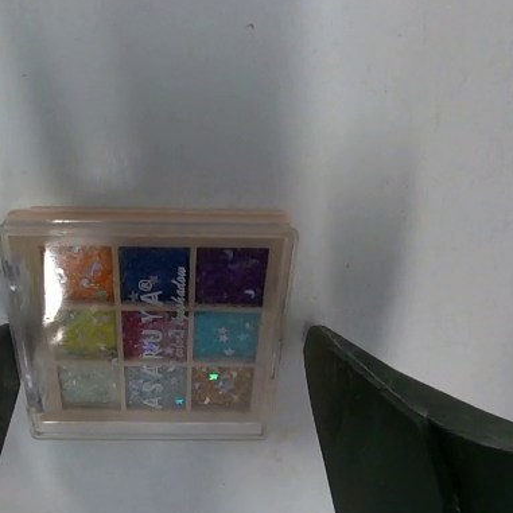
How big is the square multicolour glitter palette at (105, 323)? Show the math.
Physical size ≈ 7.2 cm
Opposite edges: (11, 323), (280, 323)
Size in the image = 280 - 11 = 269 px
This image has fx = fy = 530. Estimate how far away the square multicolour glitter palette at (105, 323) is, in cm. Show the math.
Distance = focal length × physical size / size in the image = 530 × 7.2 / 269 = 14.2 cm
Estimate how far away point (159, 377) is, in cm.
15.2
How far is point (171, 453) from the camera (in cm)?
17.7
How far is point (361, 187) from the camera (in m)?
0.127
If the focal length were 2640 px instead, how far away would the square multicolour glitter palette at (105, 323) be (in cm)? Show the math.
Distance = focal length × physical size / size in the image = 2640 × 7.2 / 269 = 70.7 cm
